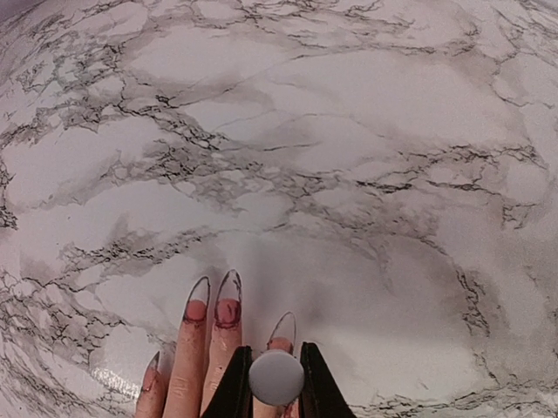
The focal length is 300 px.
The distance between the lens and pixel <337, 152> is 16.2 cm.
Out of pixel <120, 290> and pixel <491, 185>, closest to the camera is pixel <491, 185>.
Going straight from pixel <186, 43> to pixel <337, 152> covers 14.8 cm.
